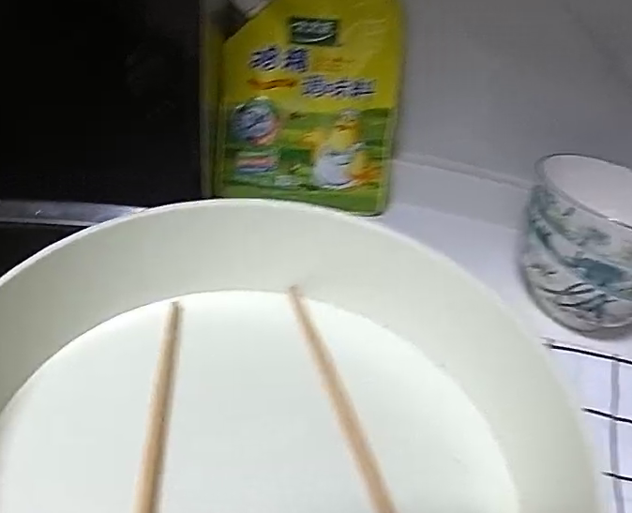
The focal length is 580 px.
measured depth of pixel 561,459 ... 223 mm
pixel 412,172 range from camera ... 455 mm
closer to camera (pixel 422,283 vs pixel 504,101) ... pixel 422,283
